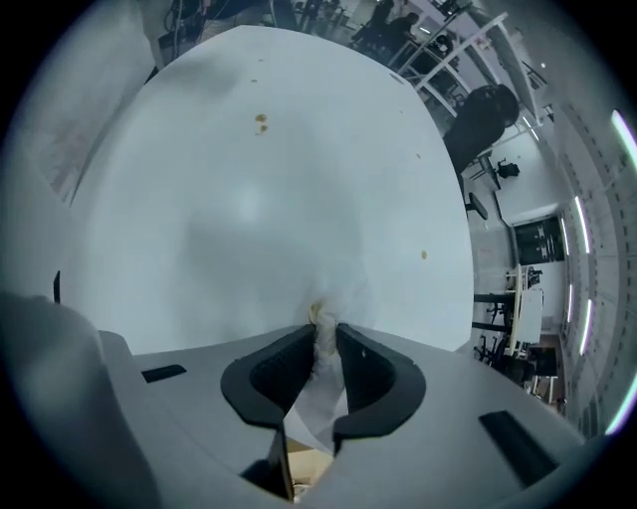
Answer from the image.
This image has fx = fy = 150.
Question: Measure the spot at x=408, y=299 to the tissue seen at x=336, y=295, straight line.
Answer: It's about 84 mm.

Question: does the camera sit more than 260 mm from the spot at x=358, y=223
Answer: nope

Question: What distance separates the tissue seen at x=336, y=295 from the camera?
Answer: Maybe 119 mm.

Question: What is the distance between the camera and the spot at x=234, y=265?
Answer: Roughly 95 mm.

Question: am i right that the spot at x=408, y=299 is further from camera than the spot at x=332, y=316
Answer: yep

Question: What distance is there between the spot at x=332, y=316 and the spot at x=296, y=270?
Answer: My estimate is 51 mm.

Question: From this vantage point, how far off is the spot at x=330, y=304?
Answer: Looks like 123 mm.

